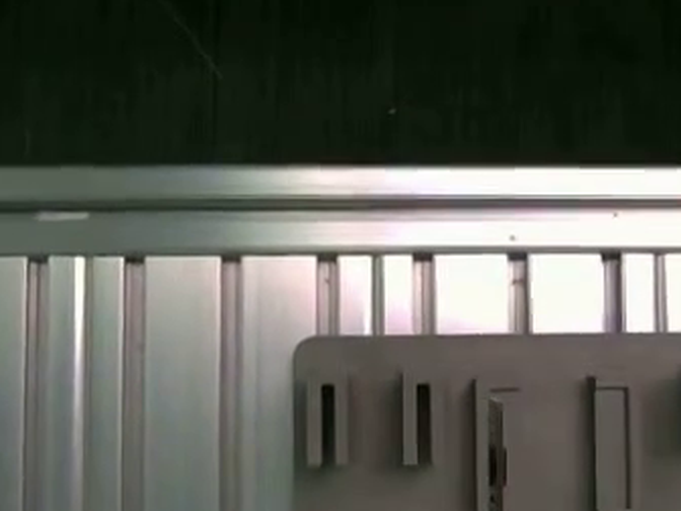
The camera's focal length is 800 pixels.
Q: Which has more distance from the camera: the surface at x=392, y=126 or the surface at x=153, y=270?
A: The surface at x=392, y=126
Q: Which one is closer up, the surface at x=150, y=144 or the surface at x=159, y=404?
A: The surface at x=159, y=404
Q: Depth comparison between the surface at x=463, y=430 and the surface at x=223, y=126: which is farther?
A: The surface at x=223, y=126
